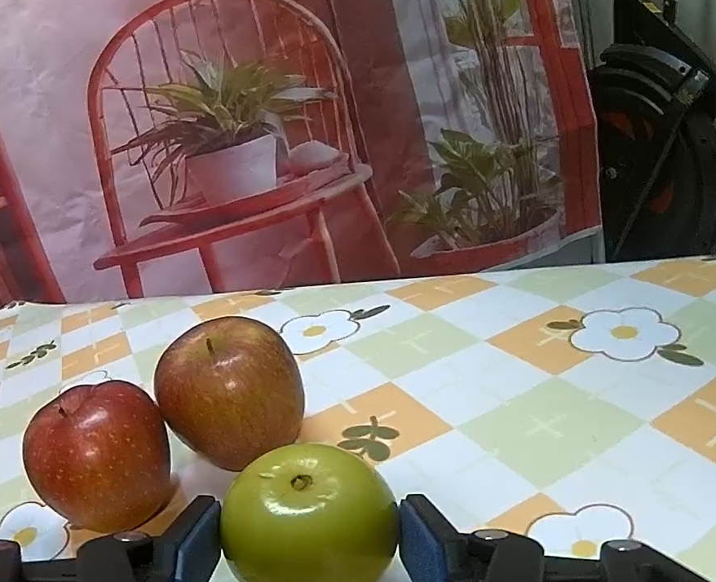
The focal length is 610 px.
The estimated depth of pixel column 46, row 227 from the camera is 79.6 cm.
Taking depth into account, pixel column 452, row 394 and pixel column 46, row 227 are 73.5 cm apart.
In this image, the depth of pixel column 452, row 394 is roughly 26.7 cm.
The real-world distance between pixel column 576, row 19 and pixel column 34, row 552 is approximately 122.6 cm.
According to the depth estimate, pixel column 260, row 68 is 86.9 cm from the camera.
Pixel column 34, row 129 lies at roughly 75.4 cm from the camera.
